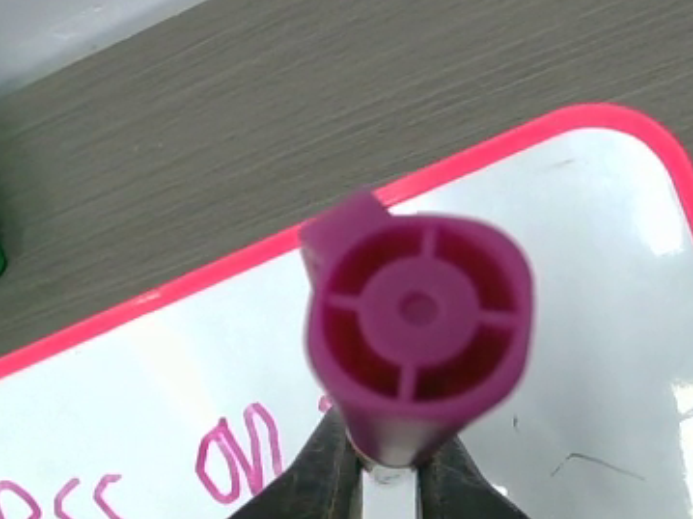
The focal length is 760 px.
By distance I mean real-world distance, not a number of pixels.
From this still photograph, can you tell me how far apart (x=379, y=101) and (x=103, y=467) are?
290mm

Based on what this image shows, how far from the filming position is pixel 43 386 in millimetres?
222

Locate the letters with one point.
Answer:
[234,458]

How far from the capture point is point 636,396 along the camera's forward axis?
176 mm

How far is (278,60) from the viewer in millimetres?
502

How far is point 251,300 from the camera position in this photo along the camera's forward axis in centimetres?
20.3

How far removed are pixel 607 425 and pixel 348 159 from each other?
0.287 metres

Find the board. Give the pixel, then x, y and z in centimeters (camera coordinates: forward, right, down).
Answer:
(614, 301), at (17.7, 6.4, 1.0)

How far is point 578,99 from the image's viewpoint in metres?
0.389

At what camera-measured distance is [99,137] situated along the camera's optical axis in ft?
1.811

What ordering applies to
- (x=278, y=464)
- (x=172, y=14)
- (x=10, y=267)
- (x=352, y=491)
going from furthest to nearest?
(x=172, y=14)
(x=10, y=267)
(x=278, y=464)
(x=352, y=491)

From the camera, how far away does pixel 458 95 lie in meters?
0.424

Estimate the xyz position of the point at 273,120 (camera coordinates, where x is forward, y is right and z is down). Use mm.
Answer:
(481, -44, -84)

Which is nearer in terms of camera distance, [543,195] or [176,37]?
[543,195]

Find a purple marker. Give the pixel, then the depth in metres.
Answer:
[419,332], 0.055 metres

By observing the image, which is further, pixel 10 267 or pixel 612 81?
pixel 10 267

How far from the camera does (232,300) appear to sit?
0.670ft

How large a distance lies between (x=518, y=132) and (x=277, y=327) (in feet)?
0.259

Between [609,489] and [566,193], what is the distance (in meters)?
0.073

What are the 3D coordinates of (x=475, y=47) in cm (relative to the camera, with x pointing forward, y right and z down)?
(43.3, 7.3, -11.8)
